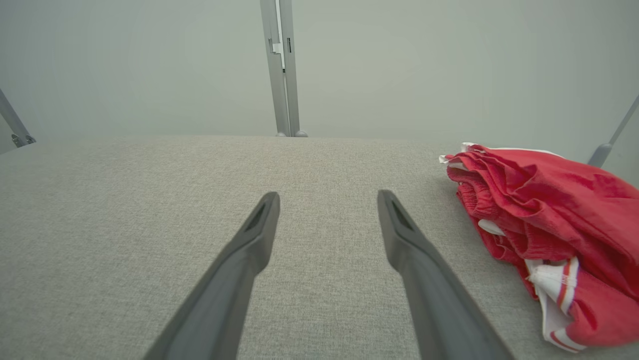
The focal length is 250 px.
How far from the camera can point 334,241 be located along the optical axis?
23.5 centimetres

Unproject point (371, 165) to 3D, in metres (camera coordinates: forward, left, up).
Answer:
(0.351, -0.076, 0.019)

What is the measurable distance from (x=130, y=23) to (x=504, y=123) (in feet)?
3.58

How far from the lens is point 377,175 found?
329 millimetres

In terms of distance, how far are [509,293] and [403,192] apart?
0.451 feet

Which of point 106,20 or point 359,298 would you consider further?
point 106,20

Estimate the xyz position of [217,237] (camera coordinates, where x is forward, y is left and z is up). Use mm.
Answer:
(241, 99, -57)

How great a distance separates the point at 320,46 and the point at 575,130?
776 mm

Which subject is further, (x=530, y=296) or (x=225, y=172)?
(x=225, y=172)

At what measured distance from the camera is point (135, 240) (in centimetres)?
24.0

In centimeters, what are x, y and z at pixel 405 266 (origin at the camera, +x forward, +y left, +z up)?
(7.9, -2.8, -2.8)

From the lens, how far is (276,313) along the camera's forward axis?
18.4cm

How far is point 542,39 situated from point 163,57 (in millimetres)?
1006

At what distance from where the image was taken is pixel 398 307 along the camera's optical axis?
7.33 inches

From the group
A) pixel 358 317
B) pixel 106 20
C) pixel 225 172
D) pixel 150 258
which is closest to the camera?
pixel 358 317

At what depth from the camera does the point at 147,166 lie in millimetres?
357

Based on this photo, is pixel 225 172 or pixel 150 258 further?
pixel 225 172

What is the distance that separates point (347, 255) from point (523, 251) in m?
0.14

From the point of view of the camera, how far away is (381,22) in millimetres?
611

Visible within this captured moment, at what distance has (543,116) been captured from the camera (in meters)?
0.68

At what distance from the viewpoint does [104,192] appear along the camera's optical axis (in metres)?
0.31

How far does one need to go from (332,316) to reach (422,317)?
0.14 metres

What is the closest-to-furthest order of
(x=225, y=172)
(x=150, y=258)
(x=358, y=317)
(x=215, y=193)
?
(x=358, y=317) → (x=150, y=258) → (x=215, y=193) → (x=225, y=172)
